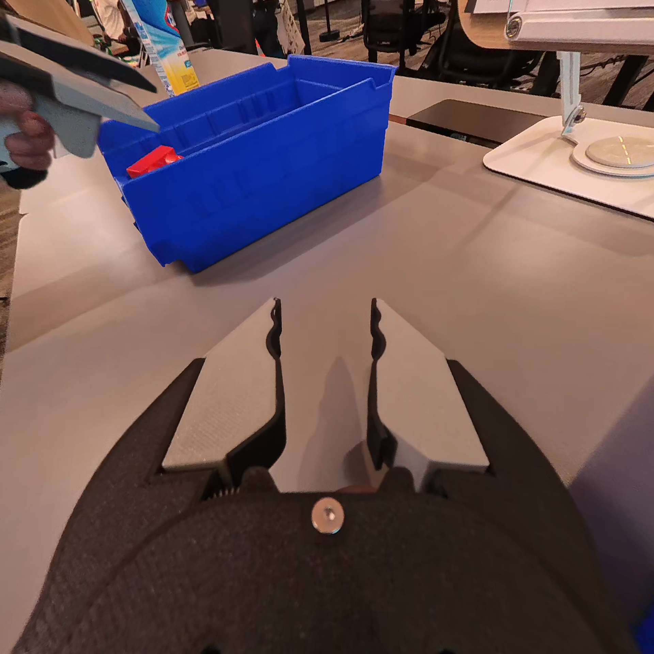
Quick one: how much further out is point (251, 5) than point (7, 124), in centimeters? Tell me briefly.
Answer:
About 134.6 cm further away.
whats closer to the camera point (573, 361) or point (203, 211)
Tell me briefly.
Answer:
Point (573, 361) is nearer.
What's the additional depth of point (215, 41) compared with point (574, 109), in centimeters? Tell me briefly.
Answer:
It's 353.2 cm farther away.
